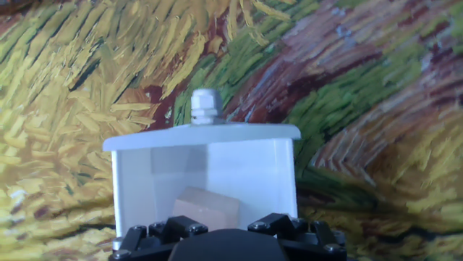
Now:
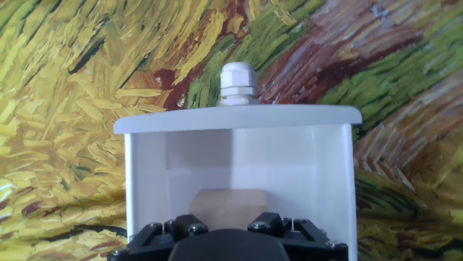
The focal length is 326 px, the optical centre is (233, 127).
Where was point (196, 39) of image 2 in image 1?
[180, 58]
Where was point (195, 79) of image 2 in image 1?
[180, 93]
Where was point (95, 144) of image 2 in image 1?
[93, 153]
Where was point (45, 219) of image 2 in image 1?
[54, 220]
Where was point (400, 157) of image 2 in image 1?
[362, 157]
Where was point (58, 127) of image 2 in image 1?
[61, 138]
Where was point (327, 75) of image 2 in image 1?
[296, 88]
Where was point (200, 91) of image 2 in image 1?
[184, 104]
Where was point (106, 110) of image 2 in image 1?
[103, 123]
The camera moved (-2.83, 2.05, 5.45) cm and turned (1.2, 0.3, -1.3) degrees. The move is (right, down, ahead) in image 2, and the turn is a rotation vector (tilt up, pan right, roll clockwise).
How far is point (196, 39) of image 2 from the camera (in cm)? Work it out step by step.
Match in image 1: (180, 58)
Lens distortion: small
With the camera's turn undone = (180, 58) rotated by (-1.2, -0.3, 1.3) degrees = (180, 64)
Shift in y = 64 - 39 = 25 px
Pixels from centre = 64 - 127 = -63 px
Depth = (focal length * move down - pixels from centre * move ahead) / shift = (326 * 2.05 - (-63) * 5.45) / 25 = (668.3 - (-343.35)) / 25 = 1011.65 / 25 = 40.5 cm
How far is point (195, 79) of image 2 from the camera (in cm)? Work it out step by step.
Match in image 1: (180, 93)
Lens distortion: small
With the camera's turn undone = (180, 93) rotated by (-1.2, -0.3, 1.3) degrees = (179, 99)
Shift in y = 99 - 79 = 20 px
Pixels from centre = 99 - 127 = -28 px
Depth = (focal length * move down - pixels from centre * move ahead) / shift = (326 * 2.05 - (-28) * 5.45) / 20 = (668.3 - (-152.6)) / 20 = 820.9 / 20 = 41.0 cm
